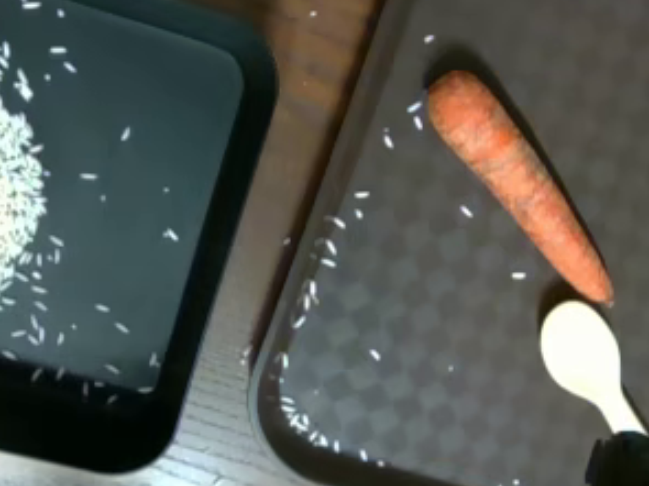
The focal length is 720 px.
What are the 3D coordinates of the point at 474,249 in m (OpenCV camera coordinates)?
(0.067, 0.003, 0.331)

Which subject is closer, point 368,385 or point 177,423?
point 177,423

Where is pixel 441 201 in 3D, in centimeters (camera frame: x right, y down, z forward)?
(5.1, -1.9, 32.3)

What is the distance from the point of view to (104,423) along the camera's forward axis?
0.31 m

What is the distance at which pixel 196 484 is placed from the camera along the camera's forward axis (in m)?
0.34

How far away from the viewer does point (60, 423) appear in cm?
30.5

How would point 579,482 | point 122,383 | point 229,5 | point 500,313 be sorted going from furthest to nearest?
point 579,482
point 500,313
point 122,383
point 229,5

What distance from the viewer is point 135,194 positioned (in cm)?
29.9

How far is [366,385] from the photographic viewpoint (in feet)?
1.10

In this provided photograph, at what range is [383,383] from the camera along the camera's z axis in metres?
0.34

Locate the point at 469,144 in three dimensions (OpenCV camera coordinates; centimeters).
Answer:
(5.9, -4.1, 29.9)

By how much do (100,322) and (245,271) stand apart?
2.66 inches

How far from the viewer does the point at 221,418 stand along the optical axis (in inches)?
13.03

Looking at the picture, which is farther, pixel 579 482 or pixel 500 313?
pixel 579 482

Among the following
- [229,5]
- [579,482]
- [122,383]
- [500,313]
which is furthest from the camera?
[579,482]

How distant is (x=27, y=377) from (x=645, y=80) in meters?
0.30

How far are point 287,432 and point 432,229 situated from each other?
11.5 cm

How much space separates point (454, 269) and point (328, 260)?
0.06m

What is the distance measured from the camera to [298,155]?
1.017 feet

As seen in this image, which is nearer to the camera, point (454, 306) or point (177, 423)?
point (177, 423)

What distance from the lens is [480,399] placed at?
1.145ft

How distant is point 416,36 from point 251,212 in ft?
0.34

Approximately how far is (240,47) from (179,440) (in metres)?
0.18
